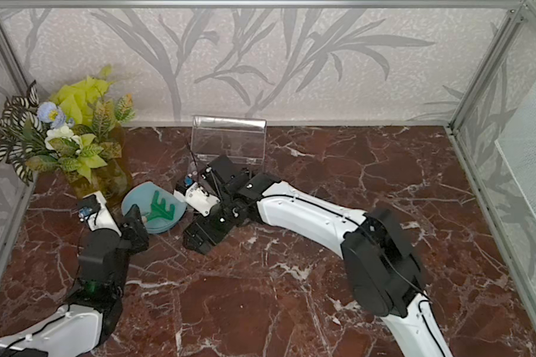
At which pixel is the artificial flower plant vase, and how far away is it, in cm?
(75, 131), 90.8 cm
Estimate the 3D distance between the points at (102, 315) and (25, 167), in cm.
36.7
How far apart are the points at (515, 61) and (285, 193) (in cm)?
73.6
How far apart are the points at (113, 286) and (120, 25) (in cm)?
62.6
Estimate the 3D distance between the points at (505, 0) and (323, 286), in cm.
74.4
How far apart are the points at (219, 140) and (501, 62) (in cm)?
73.5
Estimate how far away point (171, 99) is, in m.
1.21
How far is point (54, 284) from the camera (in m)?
0.94
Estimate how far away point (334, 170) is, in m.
1.14
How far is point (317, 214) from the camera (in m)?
0.64
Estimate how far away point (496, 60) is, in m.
1.07
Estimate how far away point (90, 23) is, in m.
1.03
